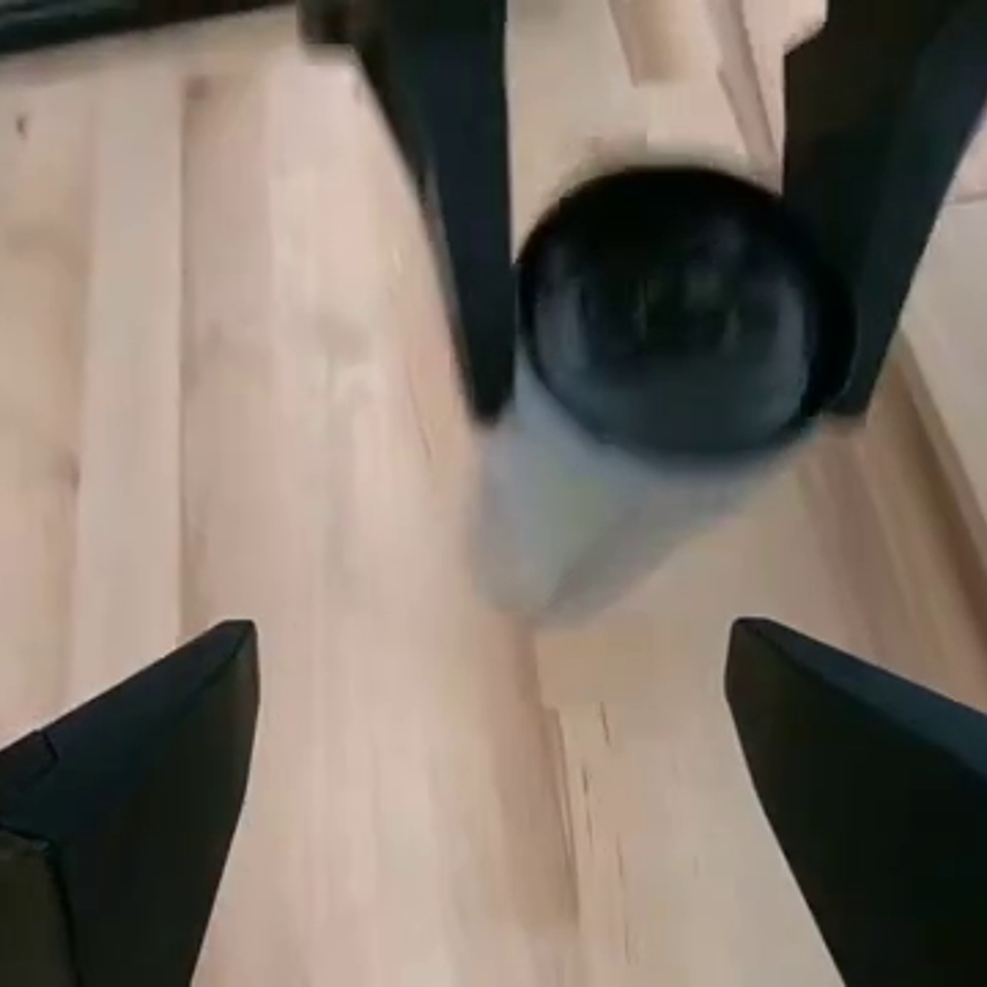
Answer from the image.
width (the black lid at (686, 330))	5cm
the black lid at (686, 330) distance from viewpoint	14cm
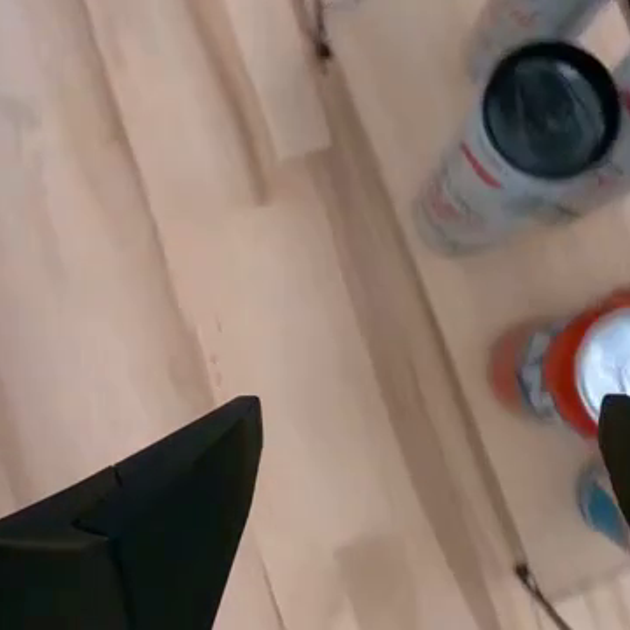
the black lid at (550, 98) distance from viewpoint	21cm
